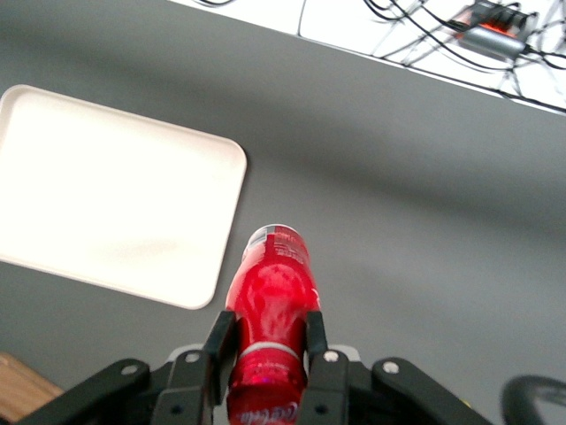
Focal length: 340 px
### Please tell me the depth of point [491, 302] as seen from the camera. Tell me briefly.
55.6cm.

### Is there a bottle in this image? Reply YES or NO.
YES

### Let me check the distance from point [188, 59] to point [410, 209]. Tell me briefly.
Just about 41.9cm.

